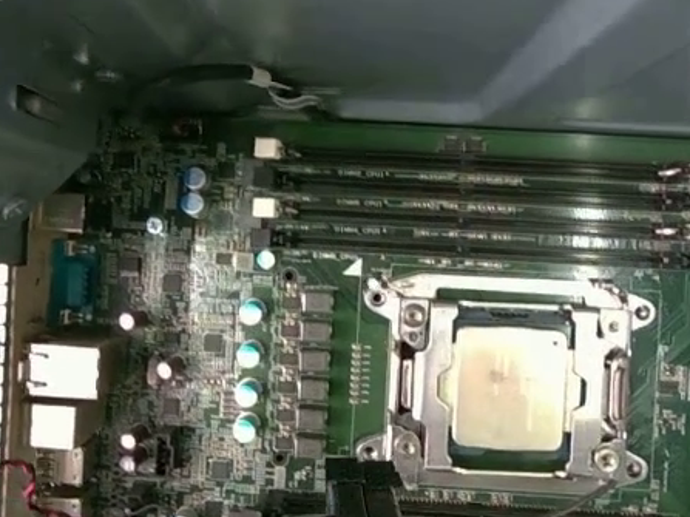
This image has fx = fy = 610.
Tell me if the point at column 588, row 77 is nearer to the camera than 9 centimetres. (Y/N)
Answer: N.
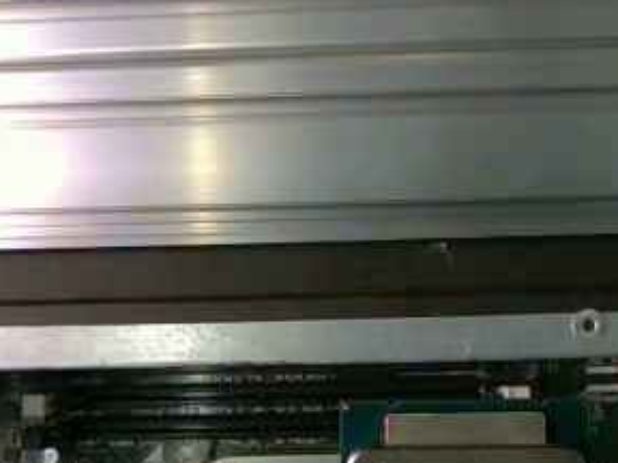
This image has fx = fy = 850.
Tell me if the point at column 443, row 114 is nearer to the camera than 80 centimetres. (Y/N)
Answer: Y.
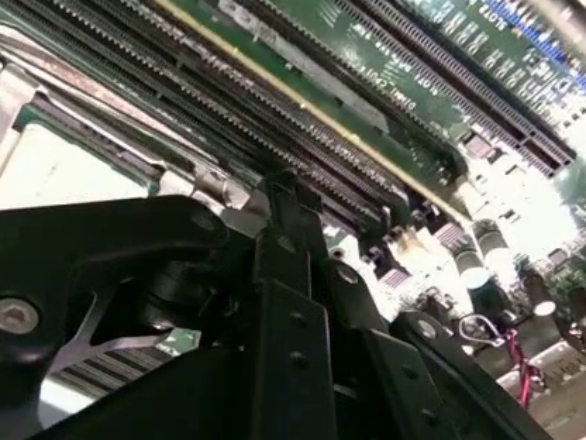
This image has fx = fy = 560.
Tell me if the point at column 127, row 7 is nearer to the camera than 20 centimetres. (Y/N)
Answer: Y.
